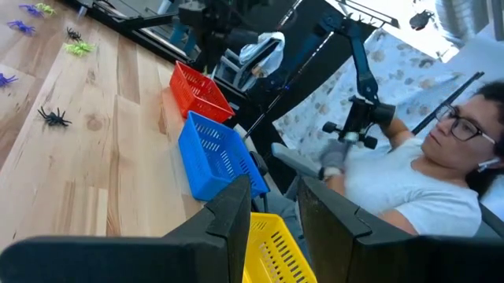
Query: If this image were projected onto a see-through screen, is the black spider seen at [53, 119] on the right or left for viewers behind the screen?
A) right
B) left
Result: A)
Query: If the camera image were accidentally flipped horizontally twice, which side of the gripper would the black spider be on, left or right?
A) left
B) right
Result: A)
